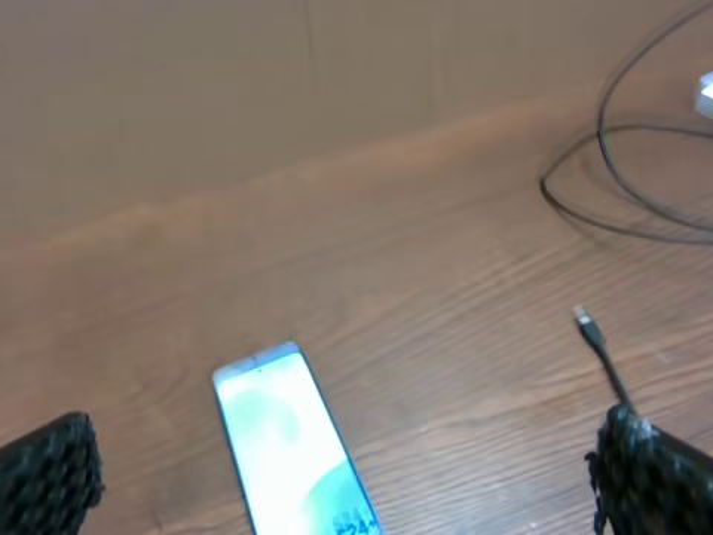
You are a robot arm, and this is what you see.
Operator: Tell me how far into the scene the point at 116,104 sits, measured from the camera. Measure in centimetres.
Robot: 48.3 centimetres
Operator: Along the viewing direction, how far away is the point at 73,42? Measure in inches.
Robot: 17.1 inches
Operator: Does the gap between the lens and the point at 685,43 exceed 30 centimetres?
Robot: Yes
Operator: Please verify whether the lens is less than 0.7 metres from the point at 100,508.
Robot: Yes
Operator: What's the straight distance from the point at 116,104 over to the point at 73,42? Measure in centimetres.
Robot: 6.7 centimetres
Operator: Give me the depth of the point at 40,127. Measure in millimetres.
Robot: 470 millimetres
